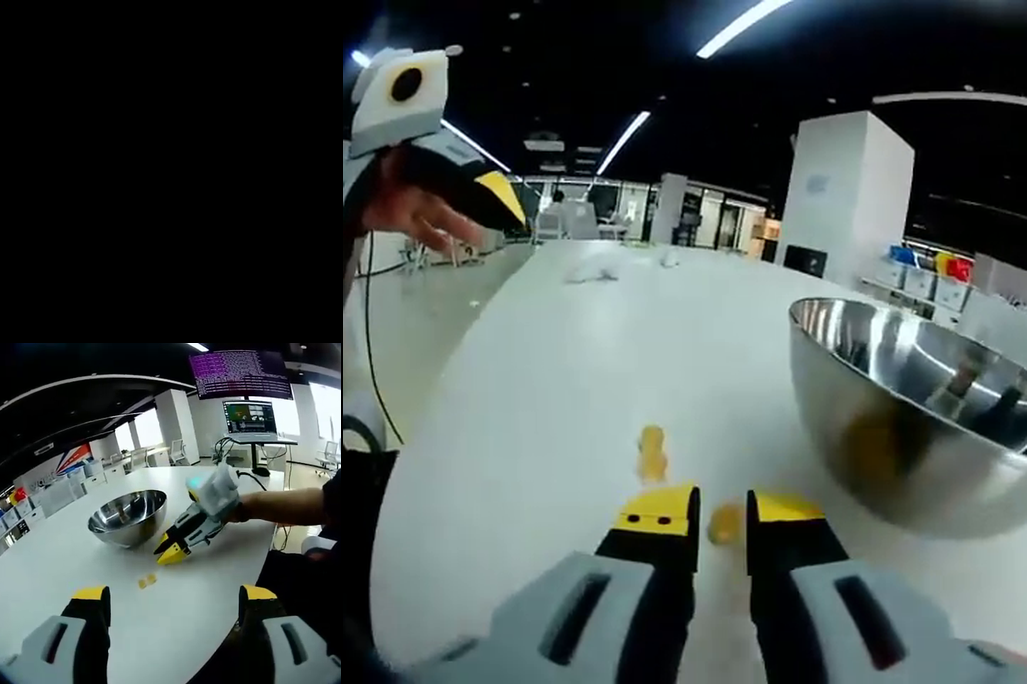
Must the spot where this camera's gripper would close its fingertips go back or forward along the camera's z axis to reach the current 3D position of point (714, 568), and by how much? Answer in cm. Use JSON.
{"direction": "back", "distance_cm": 2.8}

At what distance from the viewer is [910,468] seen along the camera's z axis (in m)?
0.062

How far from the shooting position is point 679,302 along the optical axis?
48.2cm

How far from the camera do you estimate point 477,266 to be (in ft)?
14.704

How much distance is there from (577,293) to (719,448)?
380 millimetres

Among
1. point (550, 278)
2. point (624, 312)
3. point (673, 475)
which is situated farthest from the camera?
point (550, 278)

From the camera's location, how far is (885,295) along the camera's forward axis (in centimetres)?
241.7

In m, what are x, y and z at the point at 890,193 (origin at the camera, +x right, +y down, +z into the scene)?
(2.130, -1.616, 2.347)

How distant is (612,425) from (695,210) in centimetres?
654.0

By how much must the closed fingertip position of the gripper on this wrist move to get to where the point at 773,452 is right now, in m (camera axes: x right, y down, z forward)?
(0.026, 0.013, 0.046)

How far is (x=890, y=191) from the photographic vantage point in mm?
2341

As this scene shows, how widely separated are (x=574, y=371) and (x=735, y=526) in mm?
175

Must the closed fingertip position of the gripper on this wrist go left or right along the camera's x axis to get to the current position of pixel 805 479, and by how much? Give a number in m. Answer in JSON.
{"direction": "right", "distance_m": 0.040}

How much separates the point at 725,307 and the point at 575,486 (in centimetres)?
40.4

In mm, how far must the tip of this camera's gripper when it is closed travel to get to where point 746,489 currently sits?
28

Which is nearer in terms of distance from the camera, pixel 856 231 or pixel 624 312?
pixel 624 312

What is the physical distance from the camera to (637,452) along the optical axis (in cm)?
16.2

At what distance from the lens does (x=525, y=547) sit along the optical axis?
3.59 inches

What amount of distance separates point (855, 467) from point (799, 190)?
11.650 feet

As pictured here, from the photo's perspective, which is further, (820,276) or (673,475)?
(820,276)

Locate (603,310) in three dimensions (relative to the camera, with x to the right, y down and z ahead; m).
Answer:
(-0.111, -0.043, 0.395)

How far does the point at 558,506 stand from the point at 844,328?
0.199 metres

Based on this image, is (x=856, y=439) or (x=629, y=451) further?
(x=629, y=451)

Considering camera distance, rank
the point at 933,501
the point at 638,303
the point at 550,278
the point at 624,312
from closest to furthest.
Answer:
1. the point at 933,501
2. the point at 624,312
3. the point at 638,303
4. the point at 550,278

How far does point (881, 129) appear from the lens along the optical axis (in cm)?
202.0

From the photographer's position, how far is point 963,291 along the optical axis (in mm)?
1437

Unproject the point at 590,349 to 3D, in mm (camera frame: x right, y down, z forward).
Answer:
(-91, 7, 277)
